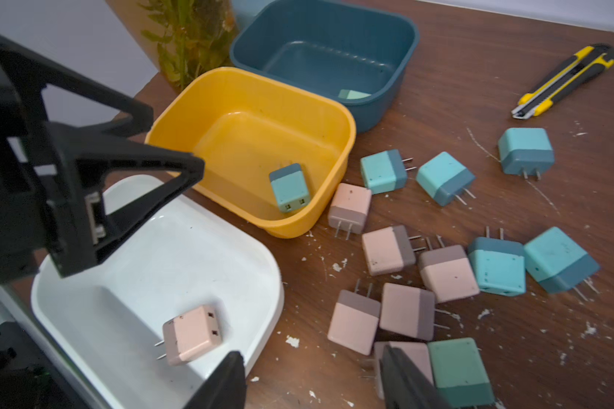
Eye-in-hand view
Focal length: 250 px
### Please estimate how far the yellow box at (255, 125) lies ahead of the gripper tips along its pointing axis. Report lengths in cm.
35.8 cm

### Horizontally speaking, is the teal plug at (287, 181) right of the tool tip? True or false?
false

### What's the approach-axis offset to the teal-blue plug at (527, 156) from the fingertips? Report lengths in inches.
9.1 in

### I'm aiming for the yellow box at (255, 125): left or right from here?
left

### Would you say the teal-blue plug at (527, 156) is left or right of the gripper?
right

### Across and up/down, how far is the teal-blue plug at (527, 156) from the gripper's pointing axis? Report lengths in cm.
right: 25.6 cm / up: 2.5 cm

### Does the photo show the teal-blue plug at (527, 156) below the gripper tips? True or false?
false

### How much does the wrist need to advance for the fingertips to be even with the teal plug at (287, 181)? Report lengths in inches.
9.4 in

